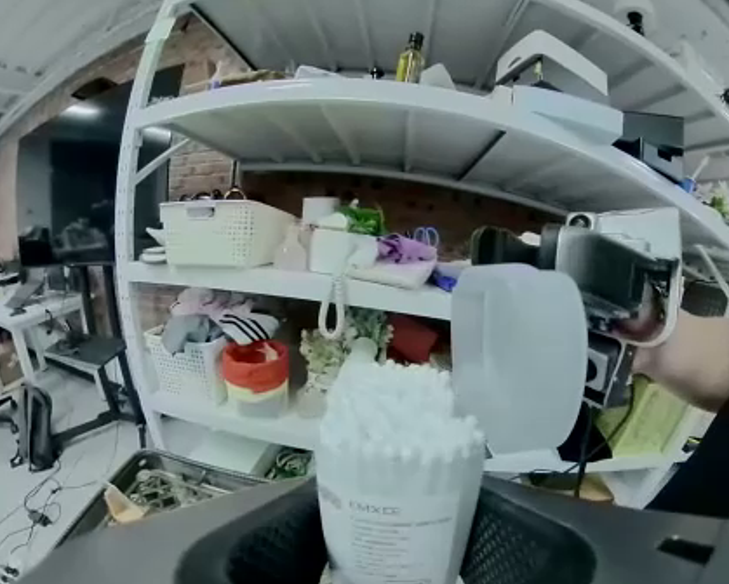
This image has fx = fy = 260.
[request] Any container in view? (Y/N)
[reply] Y
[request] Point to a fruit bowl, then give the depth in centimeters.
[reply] This photo doesn't show any fruit bowl.
